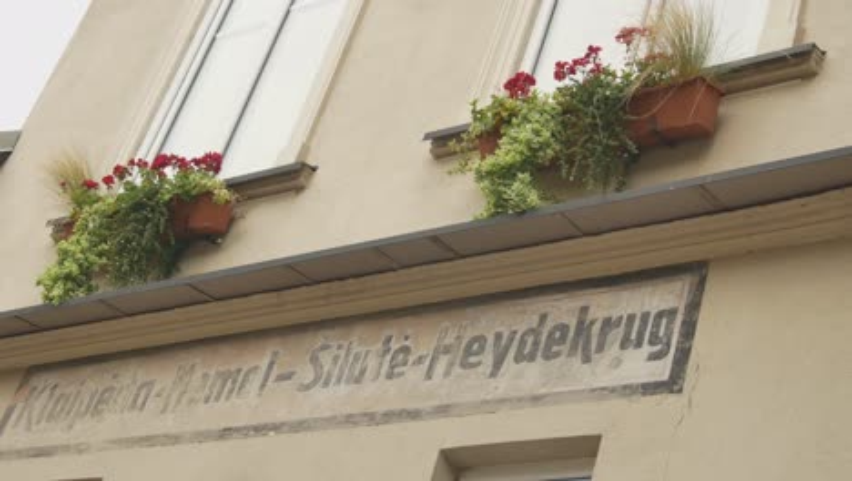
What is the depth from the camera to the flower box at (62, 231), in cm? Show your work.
Edges: (49, 231), (74, 223)
Actual size across the line of sight ≈ 19.5 cm
Size in pixels = √((74 - 49)² + (231 - 223)²) = 26 px
Focal length ≈ 1560 px
Distance from the camera = focal length · actual size / size in pixels = 1560 · 19.5 / 26 = 1170.0 cm
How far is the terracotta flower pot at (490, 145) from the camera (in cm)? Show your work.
Edges: (499, 130), (480, 157)
Actual size across the line of sight ≈ 19.2 cm
Size in pixels = √((499 - 480)² + (157 - 130)²) = 33 px
Distance from the camera = focal length · actual size / size in pixels = 1560 · 19.2 / 33 = 907.6 cm
